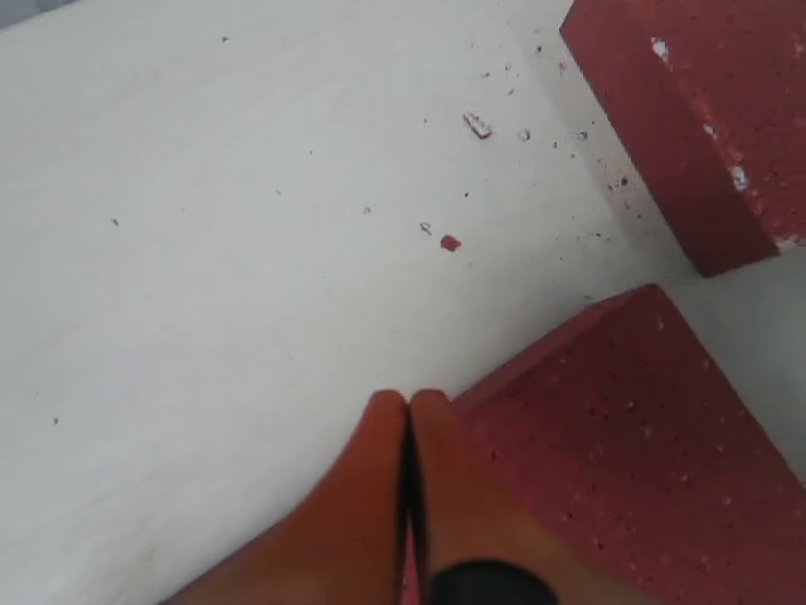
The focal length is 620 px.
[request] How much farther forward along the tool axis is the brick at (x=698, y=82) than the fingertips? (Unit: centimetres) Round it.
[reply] About 12cm along the axis.
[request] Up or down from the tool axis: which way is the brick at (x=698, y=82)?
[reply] It's up.
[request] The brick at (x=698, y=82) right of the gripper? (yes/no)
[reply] yes
